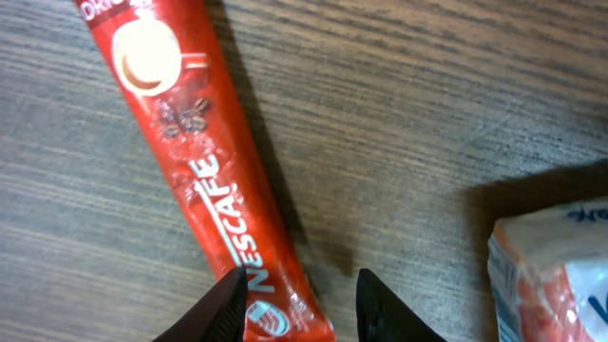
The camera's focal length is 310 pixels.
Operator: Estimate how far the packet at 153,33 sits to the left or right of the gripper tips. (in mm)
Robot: Left by 34 mm
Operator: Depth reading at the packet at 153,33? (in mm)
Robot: About 72 mm
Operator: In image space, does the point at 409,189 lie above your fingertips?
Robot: Yes
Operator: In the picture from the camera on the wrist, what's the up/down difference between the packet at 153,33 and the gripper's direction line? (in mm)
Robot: Up by 70 mm
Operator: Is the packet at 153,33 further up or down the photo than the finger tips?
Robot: Up
